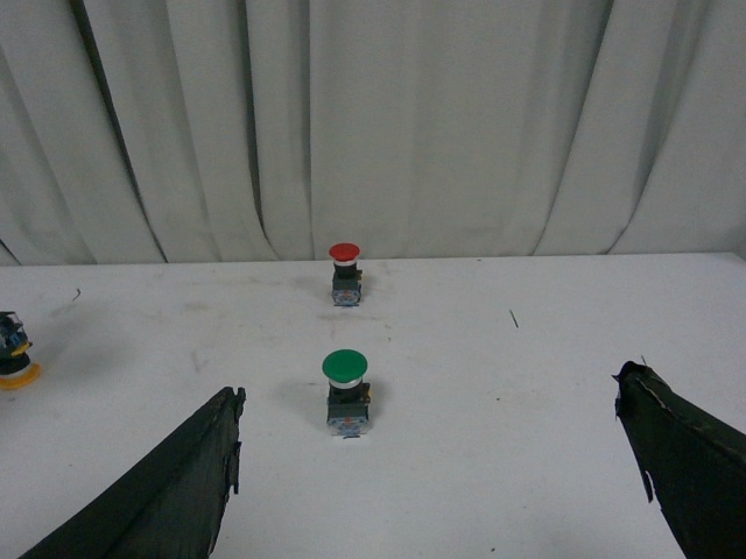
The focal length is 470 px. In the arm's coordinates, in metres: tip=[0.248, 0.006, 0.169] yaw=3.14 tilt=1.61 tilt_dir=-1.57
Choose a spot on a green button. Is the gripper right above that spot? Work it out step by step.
Green button: at (347, 390)
Going straight down, the gripper lands: below the image
Error right in the image ≈ -0.034 m
Error up in the image ≈ 0.228 m
Image right, in the arm's axes = (cos(yaw), sin(yaw)) = (cos(3.14), sin(3.14)) = (-1.000, 0.002)
Image up, in the arm's axes = (-sin(yaw), cos(yaw)) = (-0.002, -1.000)
Move = error right × image right + error up × image up = -0.034 × (-1.000, 0.002) + 0.228 × (-0.002, -1.000) = (0.034, -0.228) m
New position = tip + move = (0.248, 0.006) + (0.034, -0.228) = (0.282, -0.222) m
Distance to move = √(0.034² + (-0.228)²) = 0.231 m
Lined up (within 0.02 m)? 0.231 ≥ 0.02, so no
